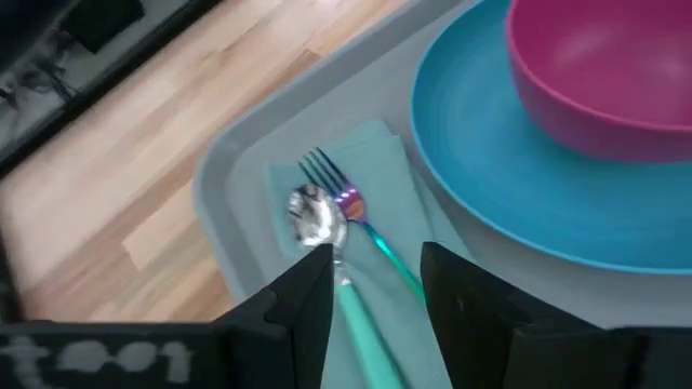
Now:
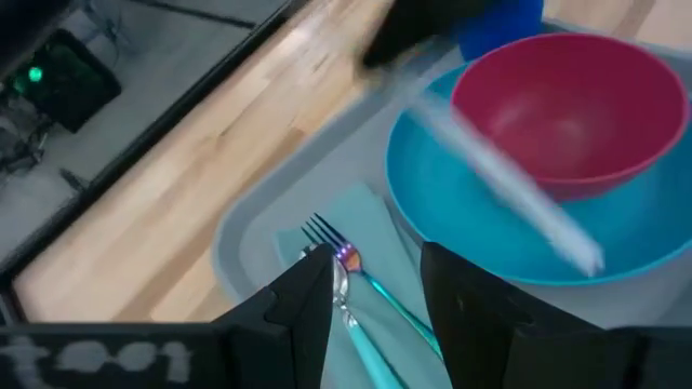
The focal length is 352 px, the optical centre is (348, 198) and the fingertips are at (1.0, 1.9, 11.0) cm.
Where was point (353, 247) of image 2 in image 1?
[357, 193]
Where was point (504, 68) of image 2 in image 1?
out of view
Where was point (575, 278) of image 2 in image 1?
[626, 260]
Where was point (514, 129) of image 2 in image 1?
[583, 64]
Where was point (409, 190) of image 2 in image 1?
[434, 130]
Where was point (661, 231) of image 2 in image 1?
out of view
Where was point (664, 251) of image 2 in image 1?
out of view
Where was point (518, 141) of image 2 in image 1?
[588, 79]
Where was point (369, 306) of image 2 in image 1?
[368, 266]
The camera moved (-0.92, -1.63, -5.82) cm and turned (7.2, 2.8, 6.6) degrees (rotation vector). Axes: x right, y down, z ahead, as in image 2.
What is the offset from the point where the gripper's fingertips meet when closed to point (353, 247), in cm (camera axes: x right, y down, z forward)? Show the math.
Match in image 1: (357, 193)
Lens distortion: small
Without the rotation = (357, 193) rotated by (-7.2, -2.8, -6.6) degrees = (342, 237)
Shift in x = 342 − 353 = -11 px
Pixels from centre = 342 − 348 = -6 px
Depth = (focal length × move right − pixels from centre × move ahead) ÷ shift = (352 × (-0.92) − (-6) × (-5.82)) ÷ (-11) = (-323.84 − 34.92) ÷ (-11) = -358.76 ÷ (-11) = 32.6 cm
Right of the camera = (x − centre x) × depth ÷ focal length = (353 − 348) × 32.6 ÷ 352 = 0.5 cm
Down from the camera = (y − centre y) × depth ÷ focal length = (247 − 198) × 32.6 ÷ 352 = 4.5 cm
From the fingertips = (right, down, depth) − fingertips = (0.5, 4.5, 32.6) − (1.0, 1.9, 11.0) = (-0.5, 2.6, 21.6) cm
Would closing now pinch that exact spot? no
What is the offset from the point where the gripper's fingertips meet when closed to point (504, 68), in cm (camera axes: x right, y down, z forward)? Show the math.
Match in image 1: out of view, so can't triangulate
Depth by eye ≈ 30.6 cm
Right of the camera ≈ 13.7 cm
Down from the camera ≈ -11.4 cm
From the fingertips = (right, down, depth) − fingertips = (13.7, -11.4, 30.6) − (1.0, 1.9, 11.0) = (12.7, -13.3, 19.6) cm
Would closing now pinch that exact spot? no
